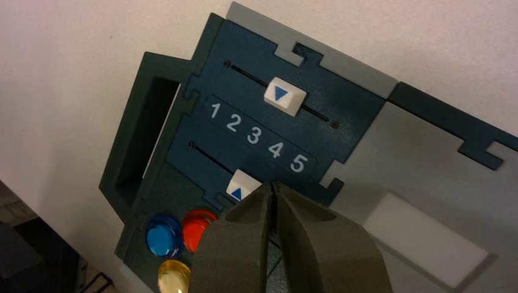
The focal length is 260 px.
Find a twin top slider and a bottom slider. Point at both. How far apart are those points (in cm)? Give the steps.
Twin top slider: pixel (285, 96), depth ≈ 12.5 cm
Bottom slider: pixel (243, 185), depth ≈ 15.2 cm
Gap in the image plane ≈ 5.1 cm
Depth gap = 15.2 - 12.5 = 2.7 cm
Total distance = √(gap in the image plane² + depth gap²) = √(5.1² + 2.7²) = 5.8 cm
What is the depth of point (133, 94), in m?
0.181
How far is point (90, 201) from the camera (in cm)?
34.8
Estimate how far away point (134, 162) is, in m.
0.204
